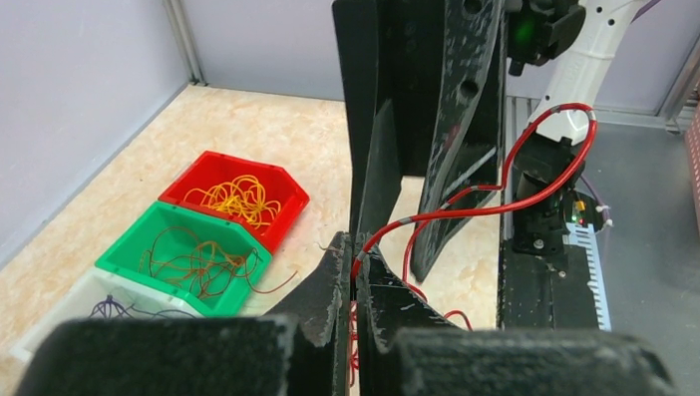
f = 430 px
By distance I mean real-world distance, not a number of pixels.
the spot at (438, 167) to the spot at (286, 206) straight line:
0.478 m
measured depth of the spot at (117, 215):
0.706 m
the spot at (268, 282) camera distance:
0.596 m
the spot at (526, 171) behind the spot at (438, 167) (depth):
0.420 m
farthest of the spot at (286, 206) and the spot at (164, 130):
the spot at (164, 130)
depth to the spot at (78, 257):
0.646 m
